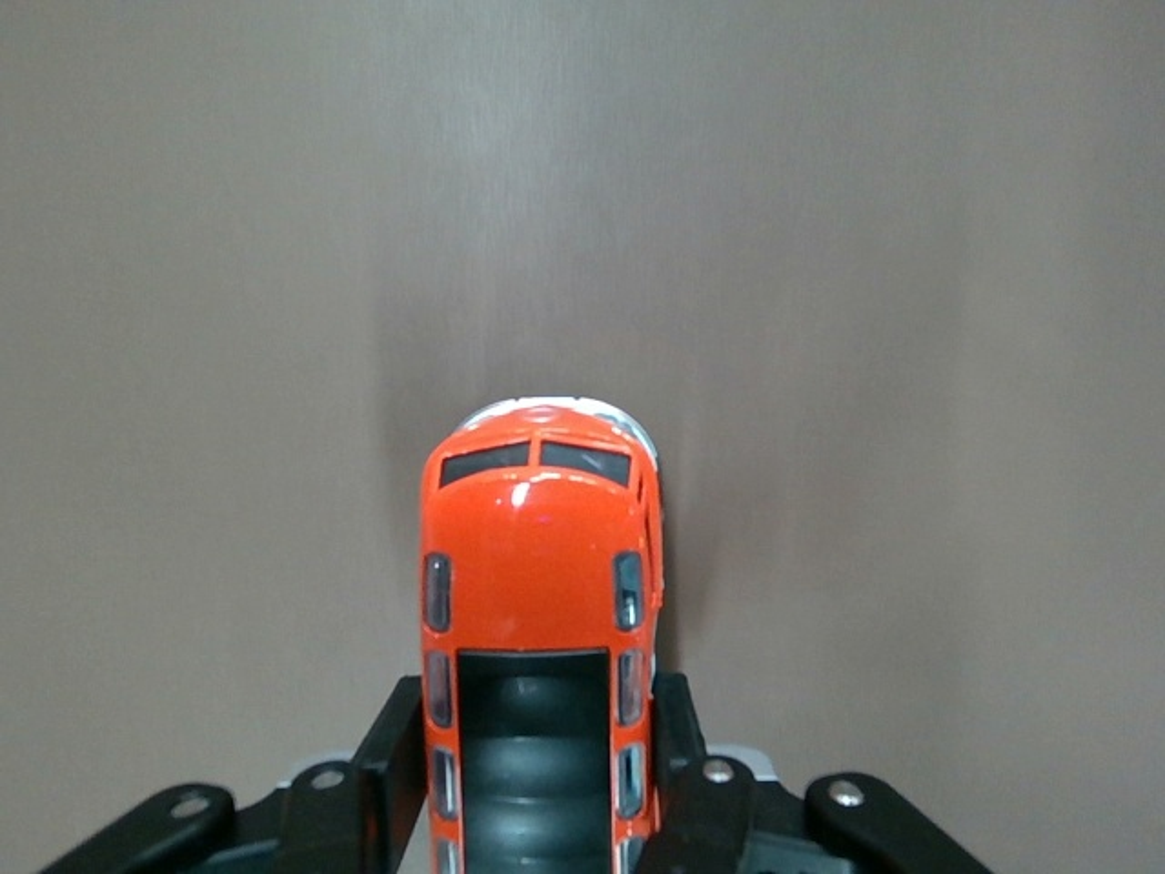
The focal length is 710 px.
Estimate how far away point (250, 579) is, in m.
0.179
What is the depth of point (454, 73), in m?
0.167
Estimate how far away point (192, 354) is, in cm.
17.4
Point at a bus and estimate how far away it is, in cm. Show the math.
Pixel: (539, 492)
Edges: (421, 635), (654, 635)
Apparent span = 654 - 421 = 233 px
Actual span ≈ 4.2 cm
Depth = focal length * actual span / apparent span = 710 * 4.2 / 233 = 12.8 cm
